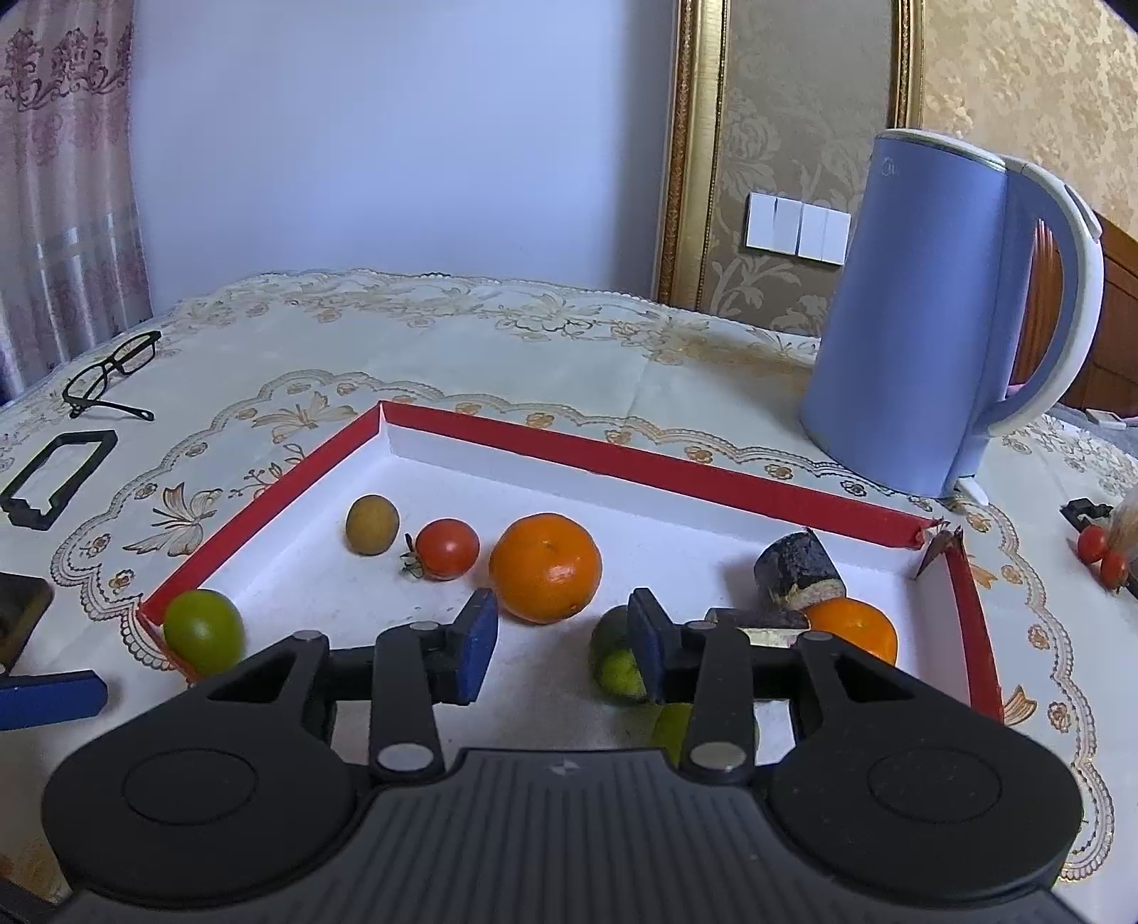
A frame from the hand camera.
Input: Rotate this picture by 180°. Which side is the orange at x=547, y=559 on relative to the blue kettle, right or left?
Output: Right
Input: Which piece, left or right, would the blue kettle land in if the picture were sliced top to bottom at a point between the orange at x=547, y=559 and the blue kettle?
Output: Right
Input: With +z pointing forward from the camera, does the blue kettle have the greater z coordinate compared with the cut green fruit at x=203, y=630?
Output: Yes
